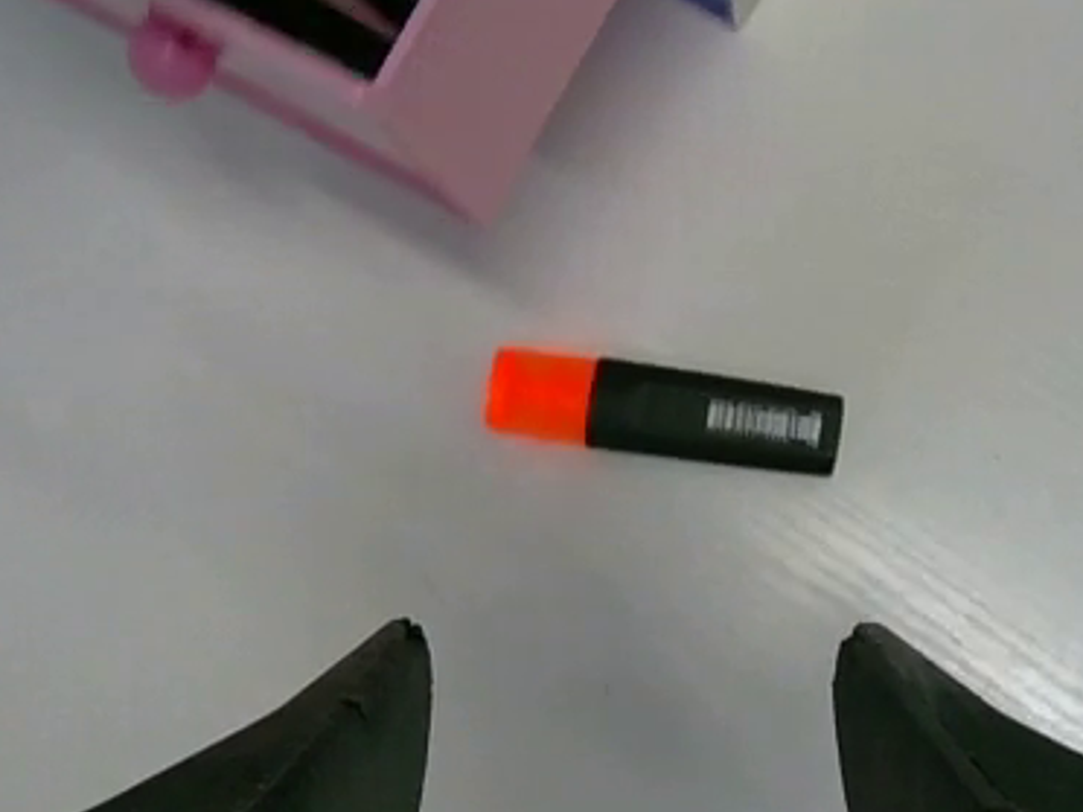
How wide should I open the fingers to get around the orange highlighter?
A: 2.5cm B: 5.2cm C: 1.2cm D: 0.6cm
A: 2.5cm
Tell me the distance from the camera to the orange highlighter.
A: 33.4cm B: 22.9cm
A: 33.4cm
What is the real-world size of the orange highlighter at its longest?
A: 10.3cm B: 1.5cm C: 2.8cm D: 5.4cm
A: 10.3cm
